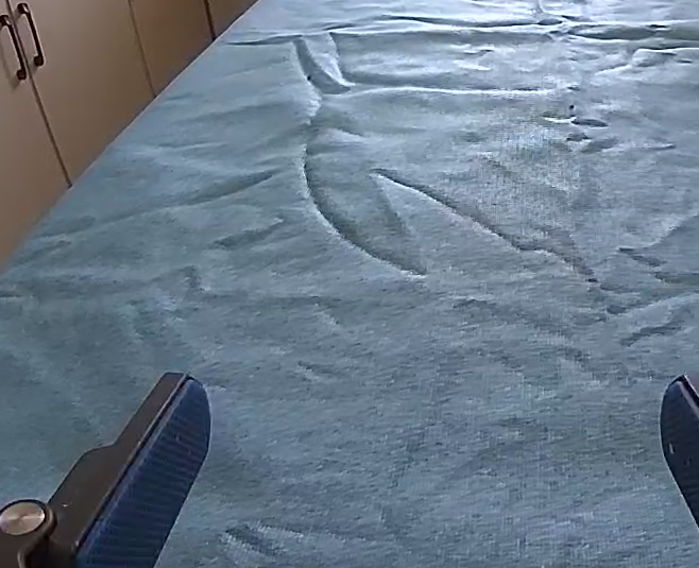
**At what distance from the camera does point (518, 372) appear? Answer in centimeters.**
24.2

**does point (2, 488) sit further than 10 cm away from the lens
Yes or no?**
yes

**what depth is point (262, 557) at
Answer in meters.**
0.196

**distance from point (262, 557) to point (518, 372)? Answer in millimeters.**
117

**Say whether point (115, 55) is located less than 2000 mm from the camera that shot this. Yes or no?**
yes

